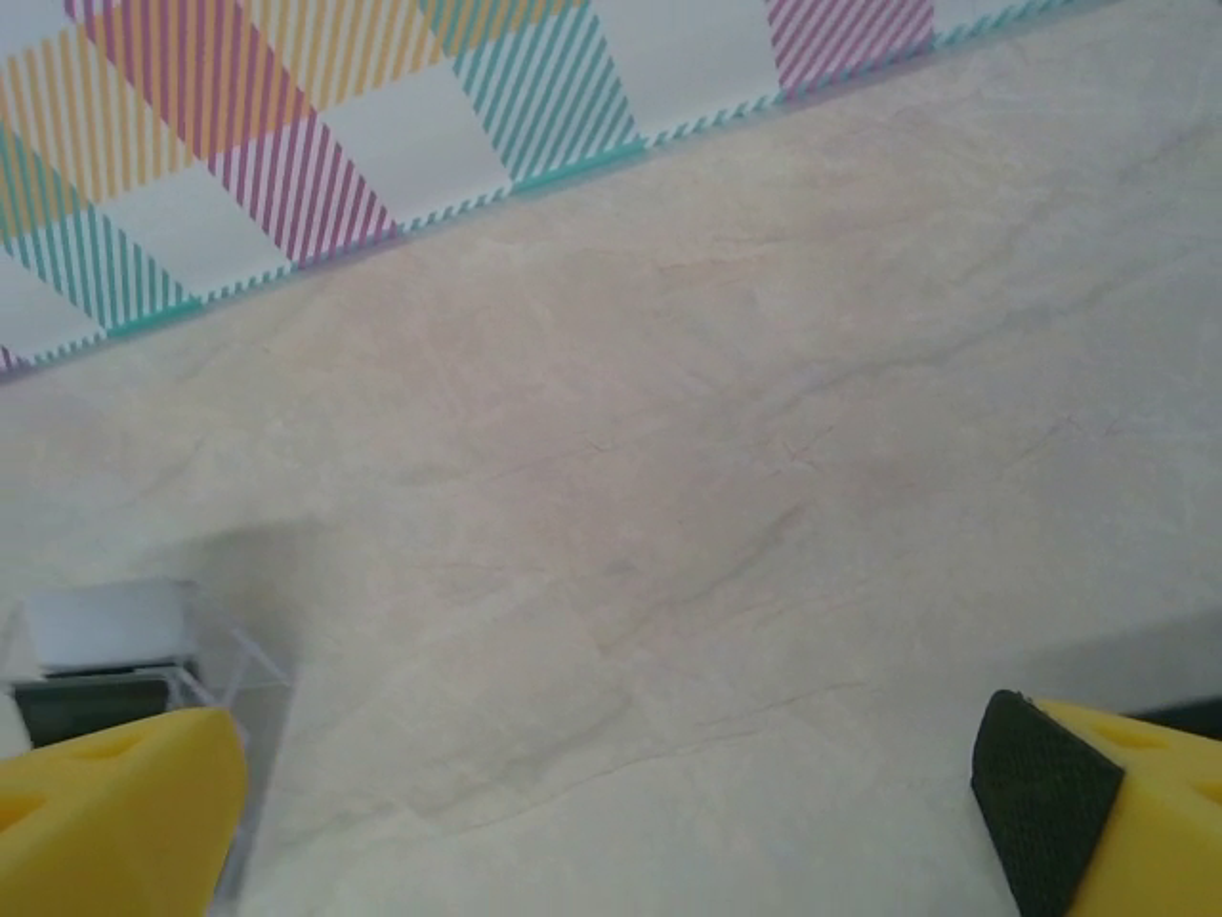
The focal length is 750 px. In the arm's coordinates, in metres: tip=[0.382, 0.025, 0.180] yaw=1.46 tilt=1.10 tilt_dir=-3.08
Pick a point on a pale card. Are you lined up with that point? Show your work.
Pale card: at (105, 633)
Where the gripper would land if lowered straight down: (794, 885)
Offset right in the image ~ -0.253 m
Offset up in the image ~ 0.093 m
Image right, in the arm's axes = (cos(yaw), sin(yaw)) = (cos(1.46), sin(1.46)) = (0.111, 0.994)
Image up, in the arm's axes = (-sin(yaw), cos(yaw)) = (-0.994, 0.111)
Move = offset right * image right + offset up * image up = -0.253 * (0.111, 0.994) + 0.093 * (-0.994, 0.111) = (-0.121, -0.241) m
Goal = tip + move = (0.382, 0.025) + (-0.121, -0.241) = (0.261, -0.216) m
Length of the move = sqrt((-0.121)**2 + (-0.241)**2) = 0.270 m
Lined up (within 0.02 m)? 0.270 >= 0.02, so no
